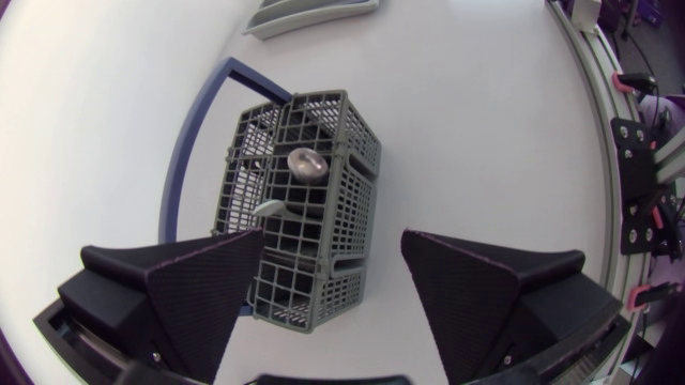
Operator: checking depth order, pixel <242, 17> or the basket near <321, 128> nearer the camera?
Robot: the basket near <321, 128>
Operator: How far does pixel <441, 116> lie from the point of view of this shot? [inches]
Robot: 11.3 in
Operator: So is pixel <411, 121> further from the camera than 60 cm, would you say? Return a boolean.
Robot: false
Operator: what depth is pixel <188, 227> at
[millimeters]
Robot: 477 mm
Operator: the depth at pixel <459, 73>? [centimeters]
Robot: 28.8 cm
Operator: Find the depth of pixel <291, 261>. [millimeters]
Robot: 195 mm
